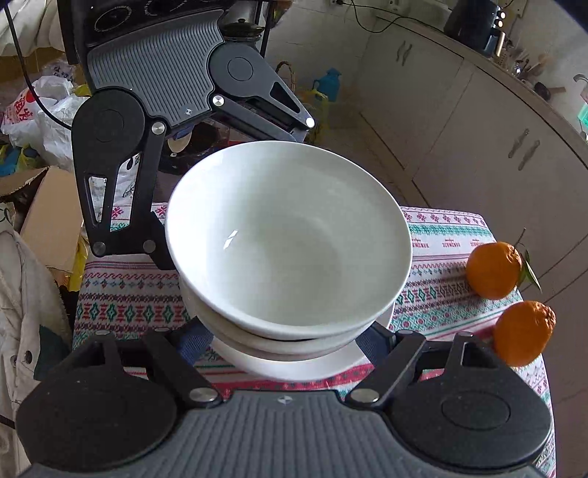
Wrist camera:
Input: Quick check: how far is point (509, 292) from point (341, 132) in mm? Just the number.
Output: 1508
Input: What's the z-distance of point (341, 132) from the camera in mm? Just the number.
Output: 1543
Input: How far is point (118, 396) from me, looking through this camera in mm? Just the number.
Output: 49
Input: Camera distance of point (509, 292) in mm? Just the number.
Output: 258
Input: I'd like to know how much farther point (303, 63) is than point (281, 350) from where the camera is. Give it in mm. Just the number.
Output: 1280
